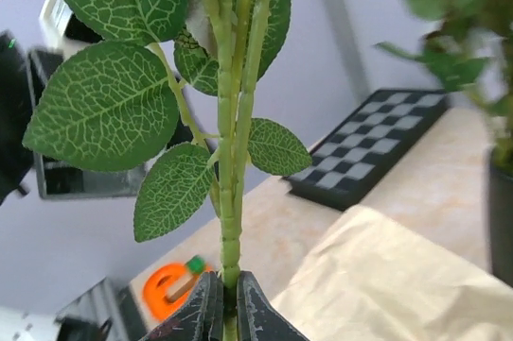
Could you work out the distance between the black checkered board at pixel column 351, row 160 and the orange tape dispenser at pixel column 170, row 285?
391 mm
